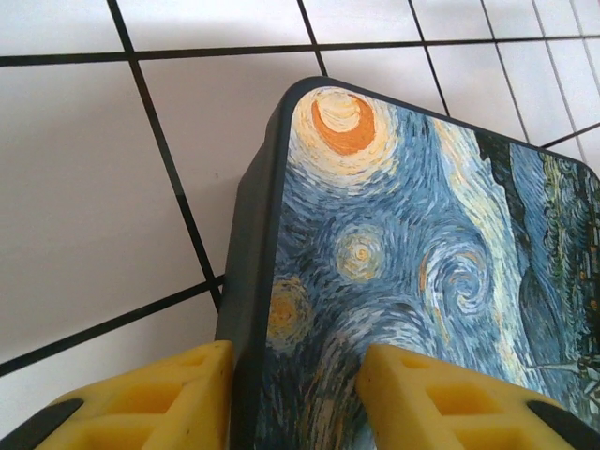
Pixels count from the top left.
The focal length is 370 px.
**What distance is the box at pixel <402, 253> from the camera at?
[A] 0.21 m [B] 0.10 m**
[B] 0.10 m

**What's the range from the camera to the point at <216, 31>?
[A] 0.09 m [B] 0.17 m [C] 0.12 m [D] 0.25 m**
[B] 0.17 m

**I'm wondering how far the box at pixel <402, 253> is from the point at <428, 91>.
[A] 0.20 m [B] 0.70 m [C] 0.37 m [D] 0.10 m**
[A] 0.20 m

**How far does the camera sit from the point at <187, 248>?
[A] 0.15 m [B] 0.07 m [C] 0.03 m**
[A] 0.15 m

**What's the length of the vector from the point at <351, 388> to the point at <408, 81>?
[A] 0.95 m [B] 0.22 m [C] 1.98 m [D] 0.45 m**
[B] 0.22 m

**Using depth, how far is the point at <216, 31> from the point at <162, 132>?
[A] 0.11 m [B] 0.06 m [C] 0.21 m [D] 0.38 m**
[B] 0.06 m

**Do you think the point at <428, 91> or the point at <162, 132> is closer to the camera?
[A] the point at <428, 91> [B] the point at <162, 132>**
[B] the point at <162, 132>

